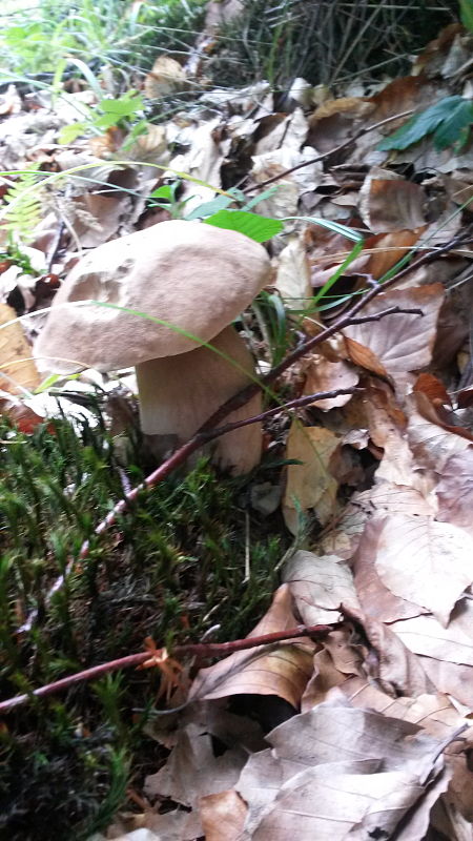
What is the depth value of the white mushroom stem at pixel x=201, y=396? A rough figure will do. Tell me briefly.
About 42 cm from the camera.

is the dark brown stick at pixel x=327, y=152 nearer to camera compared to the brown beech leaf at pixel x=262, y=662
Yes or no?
no

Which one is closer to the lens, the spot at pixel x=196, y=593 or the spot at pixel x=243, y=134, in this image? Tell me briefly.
Should be the spot at pixel x=196, y=593.

